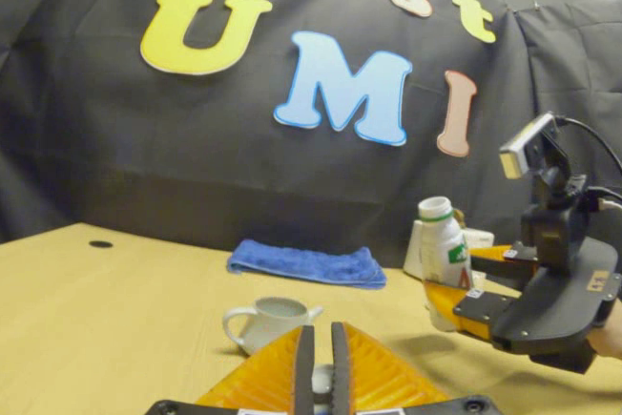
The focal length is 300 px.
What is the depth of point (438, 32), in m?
0.897
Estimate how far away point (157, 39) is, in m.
0.690
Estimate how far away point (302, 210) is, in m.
0.809
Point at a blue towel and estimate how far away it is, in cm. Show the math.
Location: (350, 269)
Opposite edges: (233, 251), (382, 269)
Size in pixels = √((382 − 233)² + (269 − 251)²) = 150 px
Physical size ≈ 36.4 cm
Depth = focal length × physical size / size in pixels = 300 × 36.4 / 150 = 72.8 cm
